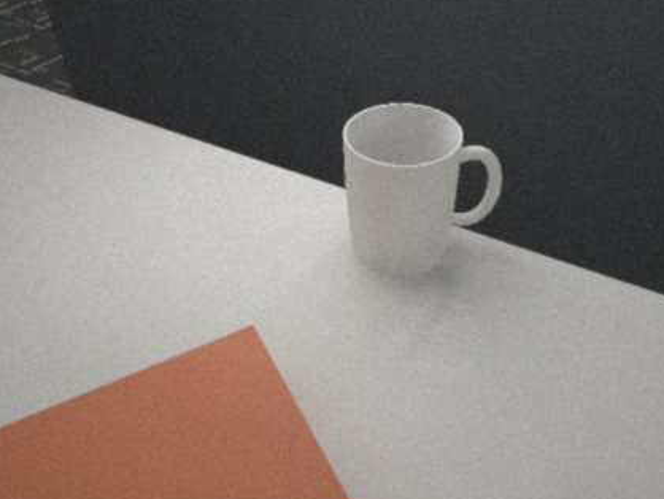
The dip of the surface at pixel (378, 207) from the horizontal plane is 89°.
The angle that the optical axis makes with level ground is 42°.
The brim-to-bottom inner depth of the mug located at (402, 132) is 4 in.
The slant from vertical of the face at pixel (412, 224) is 2°.
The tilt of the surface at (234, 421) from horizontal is 0°.
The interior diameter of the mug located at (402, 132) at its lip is 3 in.
